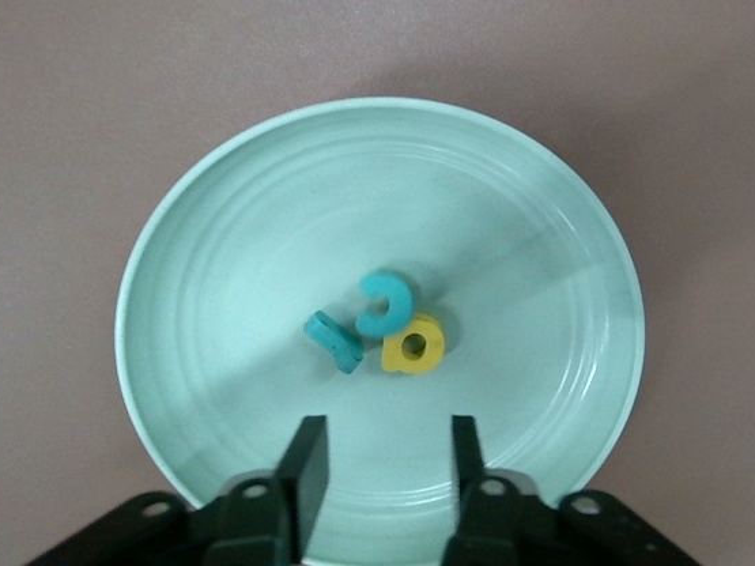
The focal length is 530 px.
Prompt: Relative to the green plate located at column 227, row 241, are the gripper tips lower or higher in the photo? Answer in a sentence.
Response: The gripper tips are lower in the photo.

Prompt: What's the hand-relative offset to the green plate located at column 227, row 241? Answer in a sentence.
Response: In the tool frame, the green plate located at column 227, row 241 is offset from the fingertips by 6.2 centimeters left, 6.1 centimeters up and 3.9 centimeters forward.

